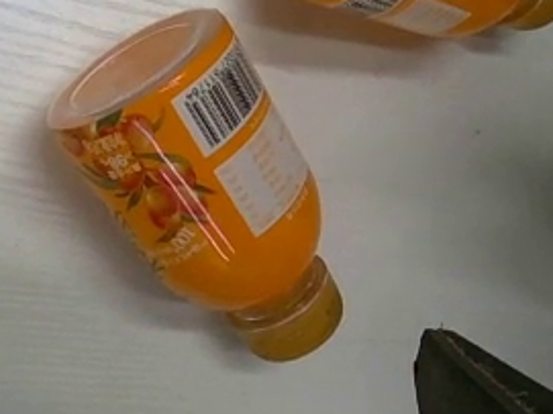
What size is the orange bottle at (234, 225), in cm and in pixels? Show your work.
Real span ≈ 12.1 cm
Edges: (120, 45), (313, 348)
Span in pixels = √((313 - 120)² + (348 - 45)²) = 359 px
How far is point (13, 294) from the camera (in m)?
0.281
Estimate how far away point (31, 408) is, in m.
0.287
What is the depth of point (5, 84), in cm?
27.4
